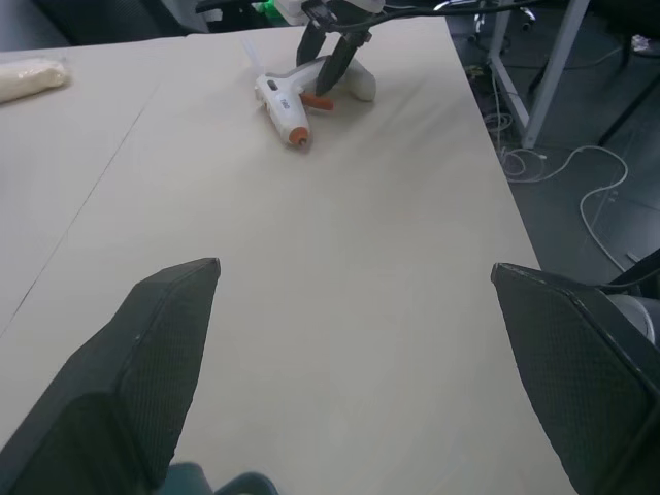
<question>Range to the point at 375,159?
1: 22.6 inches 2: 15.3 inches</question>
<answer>2</answer>
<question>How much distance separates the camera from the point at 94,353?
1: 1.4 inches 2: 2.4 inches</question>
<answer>2</answer>
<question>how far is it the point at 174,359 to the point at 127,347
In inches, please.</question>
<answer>0.5 inches.</answer>
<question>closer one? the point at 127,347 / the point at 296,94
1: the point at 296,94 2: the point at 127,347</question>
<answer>2</answer>
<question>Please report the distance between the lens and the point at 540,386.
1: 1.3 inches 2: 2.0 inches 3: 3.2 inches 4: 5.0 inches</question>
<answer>3</answer>
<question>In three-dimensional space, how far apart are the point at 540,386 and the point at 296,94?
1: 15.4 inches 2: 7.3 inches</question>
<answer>1</answer>
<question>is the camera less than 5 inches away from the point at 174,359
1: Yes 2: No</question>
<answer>1</answer>
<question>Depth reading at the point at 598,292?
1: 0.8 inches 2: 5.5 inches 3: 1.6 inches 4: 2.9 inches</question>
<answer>4</answer>
